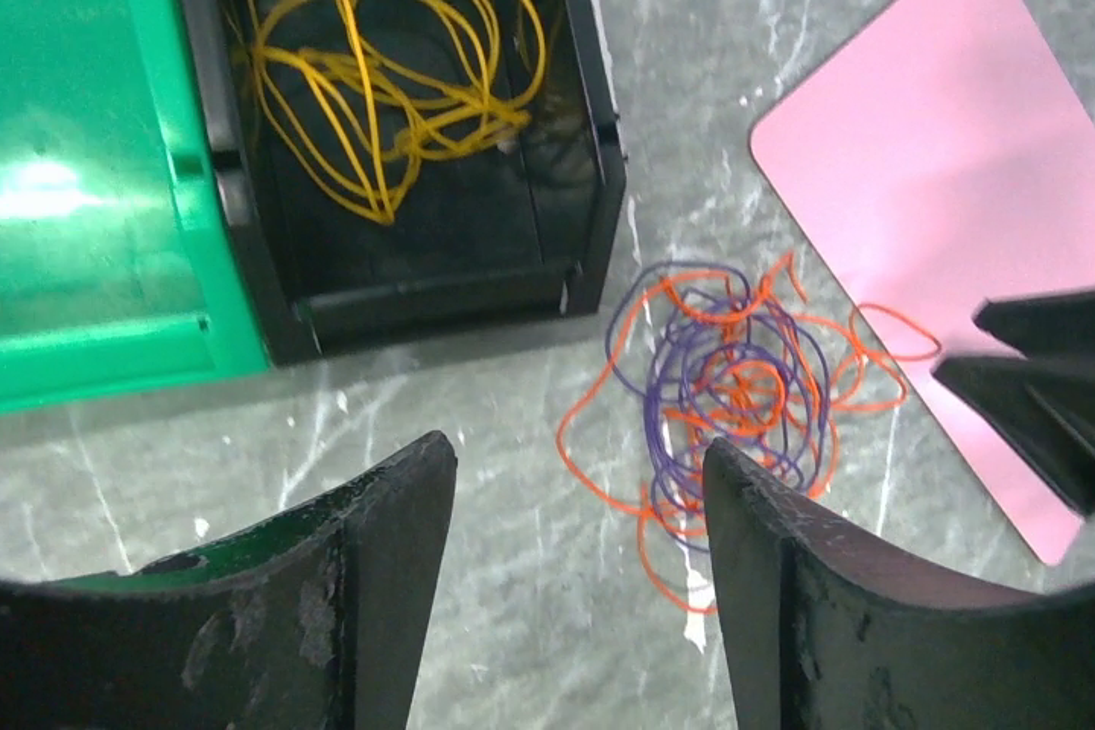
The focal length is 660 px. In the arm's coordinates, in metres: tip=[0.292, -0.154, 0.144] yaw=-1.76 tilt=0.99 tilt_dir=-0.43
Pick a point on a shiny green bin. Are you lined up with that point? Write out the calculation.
Shiny green bin: pixel (82, 183)
Where the gripper would land if it went straight down: (477, 427)
Error right in the image ≈ -0.142 m
Error up in the image ≈ 0.086 m
Image right, in the arm's axes = (cos(yaw), sin(yaw)) = (cos(-1.76), sin(-1.76)) = (-0.188, -0.982)
Image up, in the arm's axes = (-sin(yaw), cos(yaw)) = (0.982, -0.188)
Move = error right × image right + error up × image up = -0.142 × (-0.188, -0.982) + 0.086 × (0.982, -0.188) = (0.111, 0.123) m
New position = tip + move = (0.292, -0.154) + (0.111, 0.123) = (0.403, -0.031) m
Distance to move = √(0.111² + 0.123²) = 0.166 m
Lined up (within 0.02 m)? 0.166 ≥ 0.02, so no
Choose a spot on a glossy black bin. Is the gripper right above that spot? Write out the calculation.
Glossy black bin: pixel (592, 228)
Where the gripper would land if it went straight down: (477, 427)
Error right in the image ≈ 0.027 m
Error up in the image ≈ 0.071 m
Image right, in the arm's axes = (cos(yaw), sin(yaw)) = (cos(-1.76), sin(-1.76)) = (-0.188, -0.982)
Image up, in the arm's axes = (-sin(yaw), cos(yaw)) = (0.982, -0.188)
Move = error right × image right + error up × image up = 0.027 × (-0.188, -0.982) + 0.071 × (0.982, -0.188) = (0.065, -0.040) m
New position = tip + move = (0.292, -0.154) + (0.065, -0.040) = (0.357, -0.194) m
Distance to move = √(0.065² + (-0.040)²) = 0.076 m
Lined up (within 0.02 m)? 0.076 ≥ 0.02, so no
